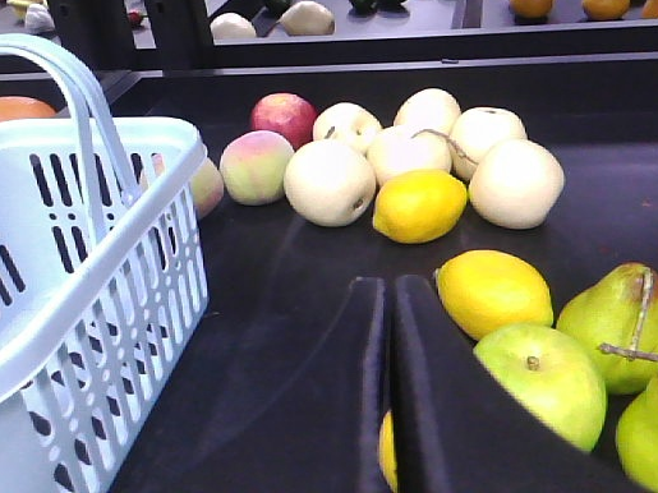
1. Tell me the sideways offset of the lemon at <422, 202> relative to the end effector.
37 millimeters to the right
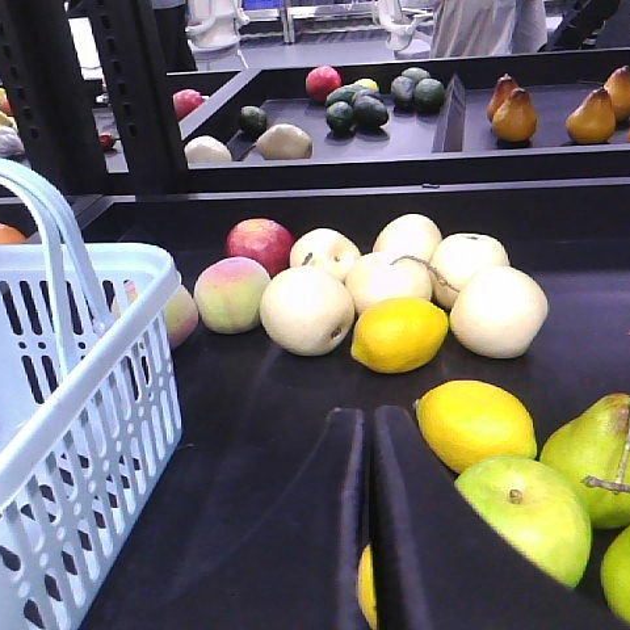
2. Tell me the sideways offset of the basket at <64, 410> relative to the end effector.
145 millimeters to the left
